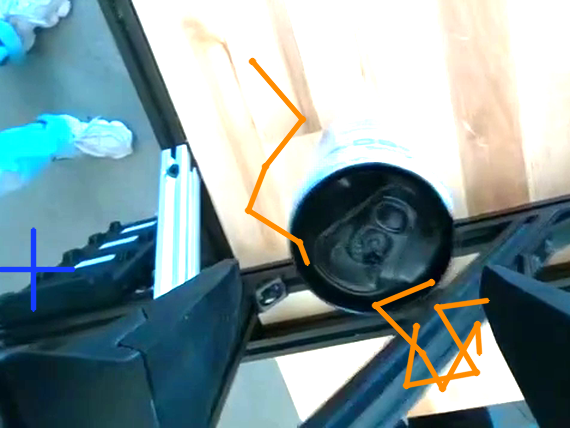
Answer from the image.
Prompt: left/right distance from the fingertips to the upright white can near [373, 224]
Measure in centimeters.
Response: About 0.2 cm to the right.

